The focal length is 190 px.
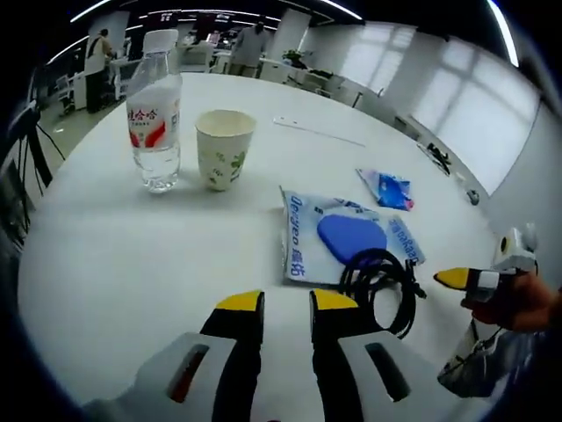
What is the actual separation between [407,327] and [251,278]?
0.605 feet

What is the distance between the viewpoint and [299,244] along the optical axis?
19.2 cm

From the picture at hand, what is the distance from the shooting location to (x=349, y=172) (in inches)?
14.10

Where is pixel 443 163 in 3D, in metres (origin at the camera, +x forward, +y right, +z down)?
(1.169, 1.364, -0.413)

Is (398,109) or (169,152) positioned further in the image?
(398,109)

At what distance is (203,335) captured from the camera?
6.1 cm

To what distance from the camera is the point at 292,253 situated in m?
0.179

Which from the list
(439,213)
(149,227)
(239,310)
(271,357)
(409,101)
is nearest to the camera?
(239,310)

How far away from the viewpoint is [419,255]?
0.217 metres

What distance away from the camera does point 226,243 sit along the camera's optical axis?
0.179 m

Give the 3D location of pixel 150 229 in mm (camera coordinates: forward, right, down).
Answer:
(156, -142, 19)

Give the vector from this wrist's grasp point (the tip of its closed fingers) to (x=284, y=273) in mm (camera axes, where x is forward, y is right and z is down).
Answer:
(42, 0, 8)

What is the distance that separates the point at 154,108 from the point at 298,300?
218 mm

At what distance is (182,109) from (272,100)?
311mm

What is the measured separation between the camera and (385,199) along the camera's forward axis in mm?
330

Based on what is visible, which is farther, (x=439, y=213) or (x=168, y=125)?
(x=439, y=213)

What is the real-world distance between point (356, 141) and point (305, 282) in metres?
0.490

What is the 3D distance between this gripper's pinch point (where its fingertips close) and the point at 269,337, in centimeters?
5.9

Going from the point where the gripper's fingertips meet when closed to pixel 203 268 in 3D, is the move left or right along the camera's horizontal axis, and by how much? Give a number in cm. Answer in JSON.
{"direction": "left", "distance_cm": 7.5}

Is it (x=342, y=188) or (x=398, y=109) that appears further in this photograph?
(x=398, y=109)

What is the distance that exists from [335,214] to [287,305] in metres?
0.140

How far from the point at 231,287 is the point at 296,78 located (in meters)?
3.674

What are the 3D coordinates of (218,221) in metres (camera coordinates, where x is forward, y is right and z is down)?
(0.192, -0.074, 0.013)

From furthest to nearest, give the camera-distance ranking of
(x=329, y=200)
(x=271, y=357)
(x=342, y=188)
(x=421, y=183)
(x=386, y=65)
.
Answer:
(x=386, y=65)
(x=421, y=183)
(x=342, y=188)
(x=329, y=200)
(x=271, y=357)

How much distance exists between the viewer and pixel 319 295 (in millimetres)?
96

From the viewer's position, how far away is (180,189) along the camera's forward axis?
202mm

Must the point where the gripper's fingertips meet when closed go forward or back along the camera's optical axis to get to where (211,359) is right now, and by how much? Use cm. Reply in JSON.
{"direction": "back", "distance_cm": 7.6}
